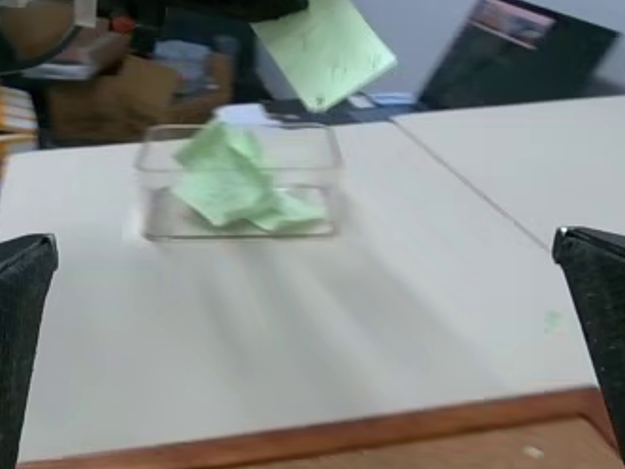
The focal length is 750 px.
Prompt: Point (x=454, y=456) — depth (millimeters)? Just the number.
Response: 393

Prompt: Camera-to-point (x=281, y=362) range (millimeters)? Just the number.
Response: 457

Prompt: how far is it point (x=507, y=411) to point (x=469, y=377)
Answer in millimeters. Just the number.
Response: 43

Prompt: Point (x=10, y=462) is less than 45 mm from camera, true?
Response: No.

Prompt: Report the point-to-point distance between point (x=262, y=309) and point (x=281, y=362). Answer in millimeters. Just the number.
Response: 60

Prompt: depth of point (x=569, y=462)
Answer in millimeters. Just the number.
Response: 394

Prompt: Which is nearer in depth, point (x=507, y=411) or point (x=262, y=309)?
Response: point (x=507, y=411)

